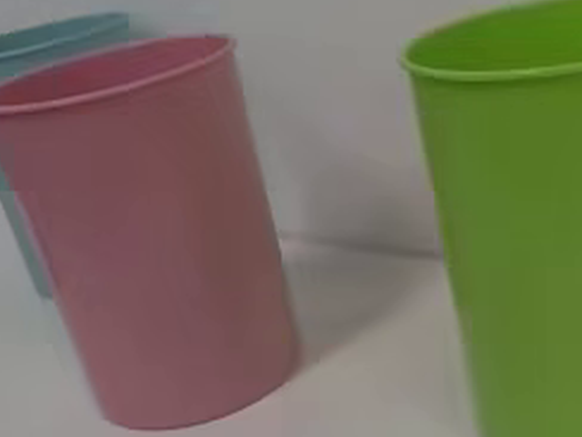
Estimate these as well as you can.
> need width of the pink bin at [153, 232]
About 14.1 centimeters across.
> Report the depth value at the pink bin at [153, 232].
Close to 53.7 centimeters.
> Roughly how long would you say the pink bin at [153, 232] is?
Somewhere around 26.8 centimeters.
